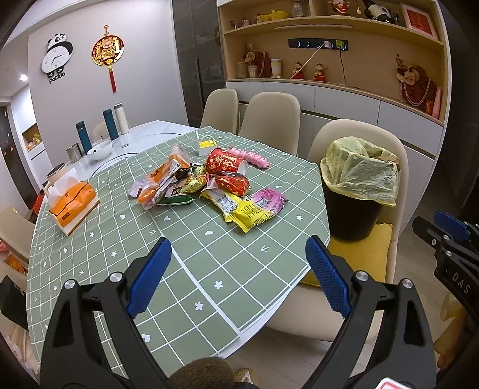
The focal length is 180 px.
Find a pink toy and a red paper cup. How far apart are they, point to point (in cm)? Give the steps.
Pink toy: pixel (253, 158), depth ≈ 51.7 cm
Red paper cup: pixel (218, 161), depth ≈ 43.4 cm
Difference in the image plane ≈ 9.3 cm
Depth difference = 51.7 - 43.4 = 8.3 cm
Straight-line distance = √(difference in the image plane² + depth difference²) = √(9.3² + 8.3²) = 12.5 cm
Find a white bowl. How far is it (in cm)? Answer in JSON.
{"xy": [104, 149], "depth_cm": 70.1}
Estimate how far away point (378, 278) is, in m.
0.40
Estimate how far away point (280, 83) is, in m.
1.09
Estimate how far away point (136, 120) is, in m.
1.81
